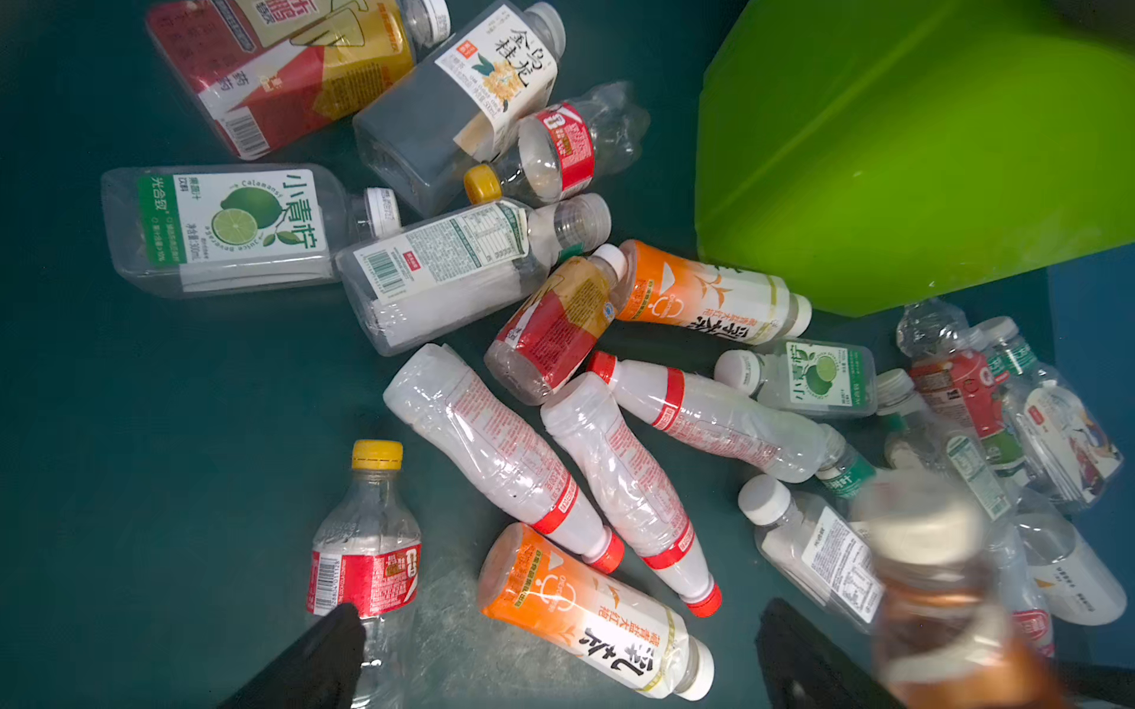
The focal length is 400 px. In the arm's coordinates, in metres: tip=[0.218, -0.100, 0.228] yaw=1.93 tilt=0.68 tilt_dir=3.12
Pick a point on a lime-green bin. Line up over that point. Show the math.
Lime-green bin: pixel (916, 136)
Spot straight below the gripper: (471, 506)
Error right in the picture ≈ 0.216 m
Error up in the picture ≈ 0.195 m
Picture right, in the arm's axes = (cos(yaw), sin(yaw)) = (cos(1.93), sin(1.93)) = (-0.352, 0.936)
Picture up, in the arm's axes = (-sin(yaw), cos(yaw)) = (-0.936, -0.352)
Move = error right * picture right + error up * picture up = 0.216 * (-0.352, 0.936) + 0.195 * (-0.936, -0.352) = (-0.259, 0.134) m
Target = tip + move = (0.218, -0.100) + (-0.259, 0.134) = (-0.041, 0.034) m
Distance to move = sqrt((-0.259)^2 + 0.134^2) = 0.292 m
Lined up before moving (within 0.02 m)? 0.292 >= 0.02, so no
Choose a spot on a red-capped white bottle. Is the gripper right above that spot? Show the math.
Red-capped white bottle: pixel (632, 488)
Spot straight below the gripper: (471, 506)
Error right in the picture ≈ 0.105 m
Error up in the picture ≈ 0.013 m
Picture right, in the arm's axes = (cos(yaw), sin(yaw)) = (cos(1.93), sin(1.93)) = (-0.352, 0.936)
Picture up, in the arm's axes = (-sin(yaw), cos(yaw)) = (-0.936, -0.352)
Move = error right * picture right + error up * picture up = 0.105 * (-0.352, 0.936) + 0.013 * (-0.936, -0.352) = (-0.049, 0.094) m
Target = tip + move = (0.218, -0.100) + (-0.049, 0.094) = (0.169, -0.006) m
Distance to move = sqrt((-0.049)^2 + 0.094^2) = 0.106 m
Lined up (within 0.02 m)? 0.106 >= 0.02, so no
